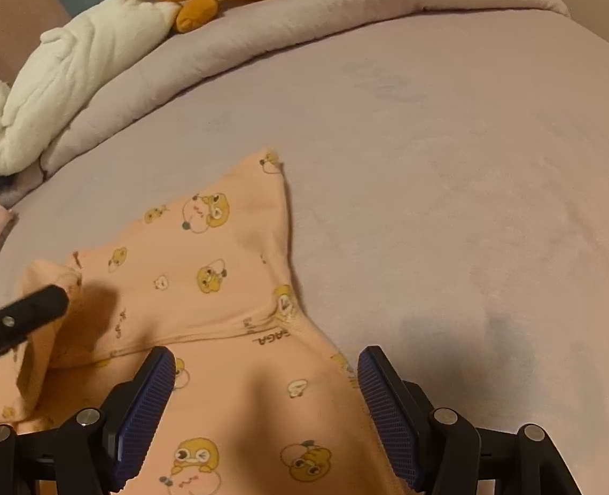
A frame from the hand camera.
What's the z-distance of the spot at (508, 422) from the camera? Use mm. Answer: 128 mm
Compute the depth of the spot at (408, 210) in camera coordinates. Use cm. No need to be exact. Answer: 22 cm
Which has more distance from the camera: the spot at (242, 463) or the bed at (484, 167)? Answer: the bed at (484, 167)
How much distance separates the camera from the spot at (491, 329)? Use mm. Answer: 160 mm
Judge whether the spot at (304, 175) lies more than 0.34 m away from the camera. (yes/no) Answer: no
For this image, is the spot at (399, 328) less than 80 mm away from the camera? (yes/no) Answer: no
